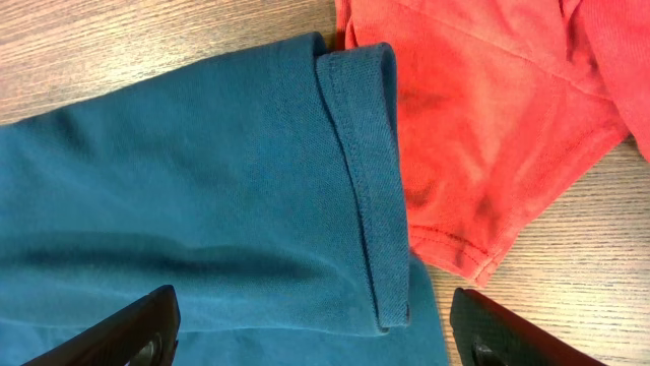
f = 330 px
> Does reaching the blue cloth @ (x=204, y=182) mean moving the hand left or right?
From what I can see, left.
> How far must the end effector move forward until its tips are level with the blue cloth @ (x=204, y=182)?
10cm in the pointing direction.
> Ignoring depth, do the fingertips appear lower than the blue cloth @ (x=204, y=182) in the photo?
Yes.
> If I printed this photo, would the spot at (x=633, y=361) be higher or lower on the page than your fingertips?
In the photo, the spot at (x=633, y=361) appears lower than the fingertips.
